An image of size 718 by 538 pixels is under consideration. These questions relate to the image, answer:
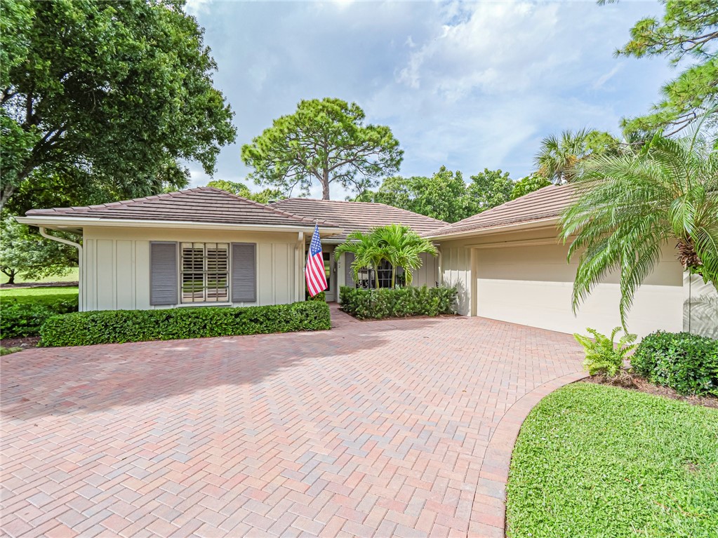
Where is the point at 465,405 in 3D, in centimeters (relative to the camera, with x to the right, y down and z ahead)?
(153, 195, 479)

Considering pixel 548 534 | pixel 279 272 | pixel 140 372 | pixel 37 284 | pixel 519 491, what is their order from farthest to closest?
pixel 37 284
pixel 279 272
pixel 140 372
pixel 519 491
pixel 548 534

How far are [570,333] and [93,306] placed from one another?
1310cm

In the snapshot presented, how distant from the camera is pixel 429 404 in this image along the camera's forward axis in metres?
4.82

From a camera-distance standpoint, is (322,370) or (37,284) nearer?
(322,370)

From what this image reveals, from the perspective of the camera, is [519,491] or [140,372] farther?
[140,372]

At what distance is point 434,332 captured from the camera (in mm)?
9719

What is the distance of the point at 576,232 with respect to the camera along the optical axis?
8.48m

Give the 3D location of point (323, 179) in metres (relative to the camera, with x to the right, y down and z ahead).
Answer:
(-2.69, -6.88, 25.55)

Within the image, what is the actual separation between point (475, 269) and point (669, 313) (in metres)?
6.06

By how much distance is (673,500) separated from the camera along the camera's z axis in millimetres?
2730

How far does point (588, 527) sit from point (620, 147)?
8.97 meters

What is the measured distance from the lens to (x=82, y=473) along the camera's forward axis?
3.22m

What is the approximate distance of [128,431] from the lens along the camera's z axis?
401 cm

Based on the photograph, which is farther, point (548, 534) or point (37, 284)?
point (37, 284)

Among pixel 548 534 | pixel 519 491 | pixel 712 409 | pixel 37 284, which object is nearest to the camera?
pixel 548 534

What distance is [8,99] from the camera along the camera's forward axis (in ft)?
37.1

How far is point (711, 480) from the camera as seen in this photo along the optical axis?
300 cm

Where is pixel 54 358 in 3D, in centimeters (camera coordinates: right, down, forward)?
(-630, 186, 690)

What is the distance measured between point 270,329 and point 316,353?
2.55m

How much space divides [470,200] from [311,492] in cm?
2667

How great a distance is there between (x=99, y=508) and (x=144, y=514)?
1.34 ft

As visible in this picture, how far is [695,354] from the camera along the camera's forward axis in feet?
16.5
